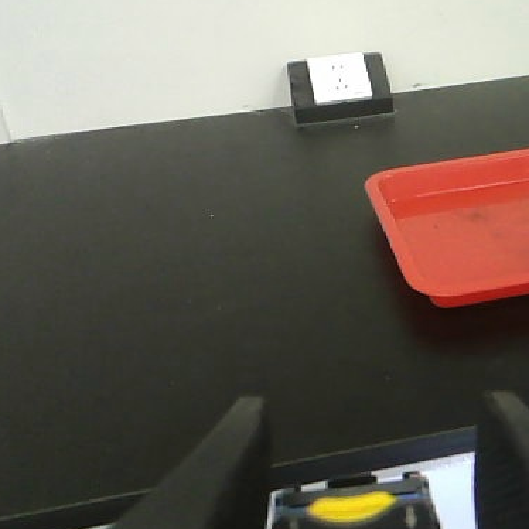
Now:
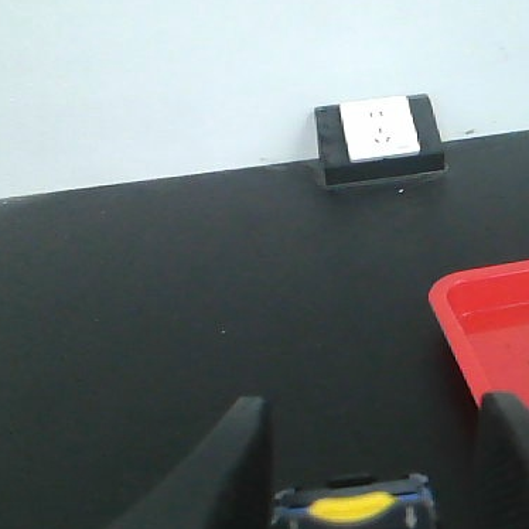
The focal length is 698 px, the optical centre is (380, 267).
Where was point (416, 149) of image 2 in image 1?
[369, 94]
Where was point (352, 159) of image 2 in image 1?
[317, 102]
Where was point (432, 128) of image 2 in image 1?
[383, 78]
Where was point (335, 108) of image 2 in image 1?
[303, 62]
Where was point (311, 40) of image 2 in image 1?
[284, 6]
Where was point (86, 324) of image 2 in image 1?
[108, 214]
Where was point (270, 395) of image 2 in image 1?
[247, 250]
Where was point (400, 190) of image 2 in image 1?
[356, 126]
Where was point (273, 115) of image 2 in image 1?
[253, 69]
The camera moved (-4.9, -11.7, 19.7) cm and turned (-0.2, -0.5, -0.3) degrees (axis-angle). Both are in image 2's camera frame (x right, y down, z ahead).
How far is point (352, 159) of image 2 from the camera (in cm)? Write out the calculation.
In image 1: (317, 102)
Lens distortion: small
Corrected for the turn = (317, 102) rotated by (0.2, 0.5, 0.3) degrees = (324, 99)
Disparity in y = 99 - 159 = -60 px
Pixels from centre = 99 - 267 = -168 px
Depth = (focal length * move down - pixels from centre * move ahead) / disparity = (698 * (-11.7) - (-168) * 19.7) / (-60) = (-8166.6 - (-3309.6)) / (-60) = -4857 / (-60) = 81.0 cm
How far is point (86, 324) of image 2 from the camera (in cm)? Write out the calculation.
In image 1: (108, 214)
Lens distortion: small
Corrected for the turn = (108, 214) rotated by (0.2, 0.5, 0.3) degrees = (115, 210)
Disparity in y = 210 - 324 = -114 px
Pixels from centre = 210 - 267 = -57 px
Depth = (focal length * move down - pixels from centre * move ahead) / disparity = (698 * (-11.7) - (-57) * 19.7) / (-114) = (-8166.6 - (-1122.9)) / (-114) = -7043.7 / (-114) = 61.8 cm
